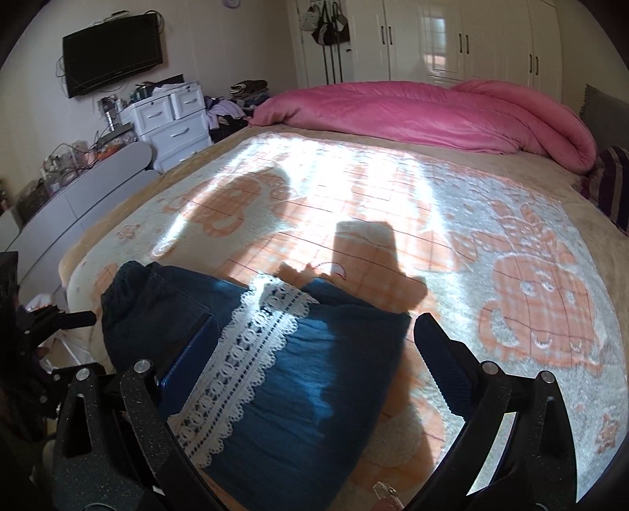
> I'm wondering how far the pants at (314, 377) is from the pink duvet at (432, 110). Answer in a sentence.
distance from the pink duvet at (432, 110) to the pants at (314, 377) is roughly 82 centimeters
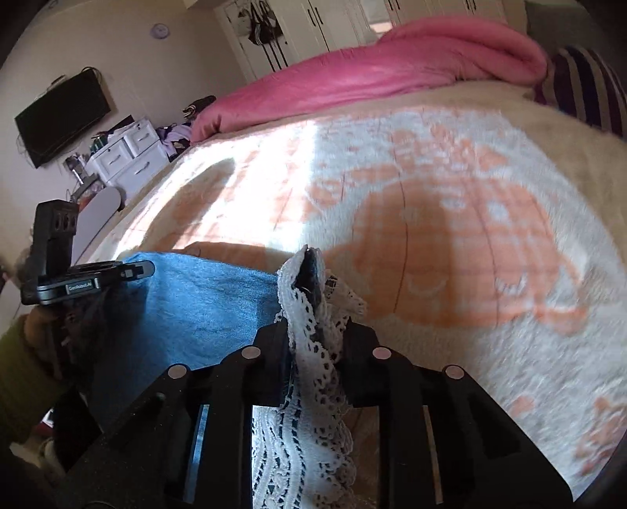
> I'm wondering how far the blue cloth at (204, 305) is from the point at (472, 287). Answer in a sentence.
distance from the point at (472, 287) to the blue cloth at (204, 305) is roughly 22 centimeters
